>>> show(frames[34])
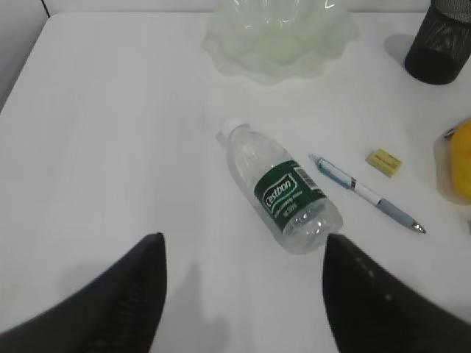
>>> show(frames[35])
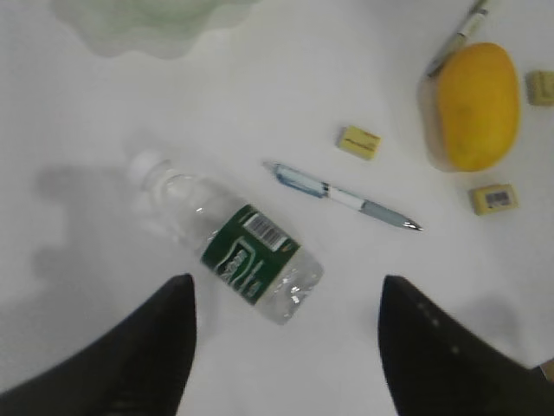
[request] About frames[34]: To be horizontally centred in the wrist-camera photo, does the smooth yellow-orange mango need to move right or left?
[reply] left
